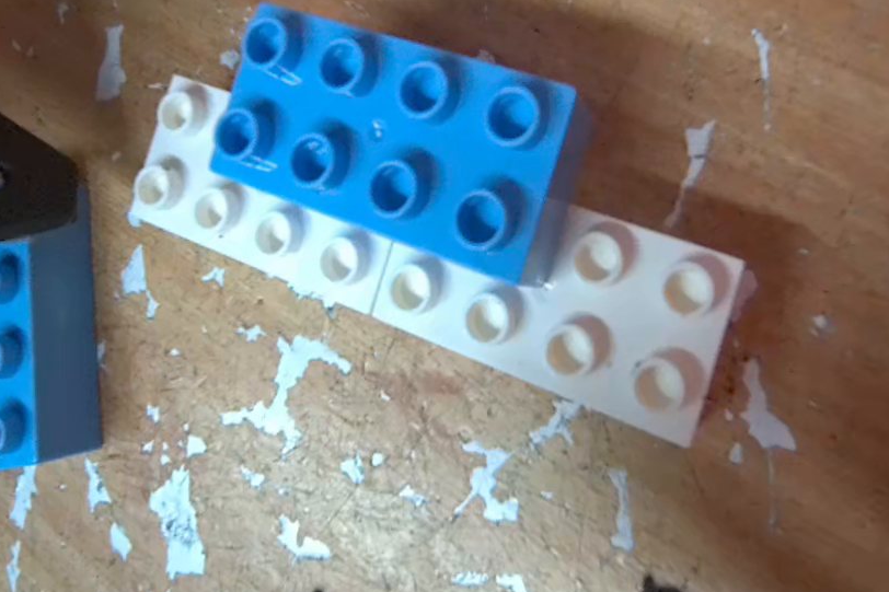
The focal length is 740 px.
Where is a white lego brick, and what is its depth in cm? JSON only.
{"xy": [610, 336], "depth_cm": 13.6}
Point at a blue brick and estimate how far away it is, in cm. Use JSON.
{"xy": [413, 140], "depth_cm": 13.0}
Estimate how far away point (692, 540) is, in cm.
14.5
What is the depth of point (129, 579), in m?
0.183
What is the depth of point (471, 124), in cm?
12.8
